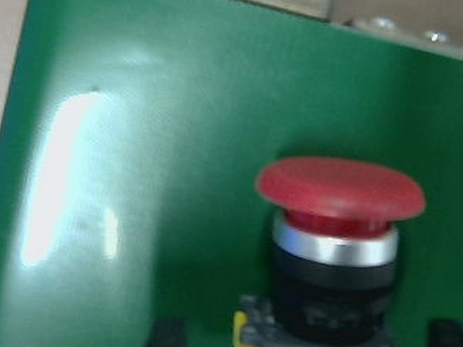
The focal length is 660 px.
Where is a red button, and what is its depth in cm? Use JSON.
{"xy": [332, 196], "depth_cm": 16.0}
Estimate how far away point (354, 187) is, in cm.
16.3
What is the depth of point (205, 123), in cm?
17.7
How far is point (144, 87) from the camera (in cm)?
17.6
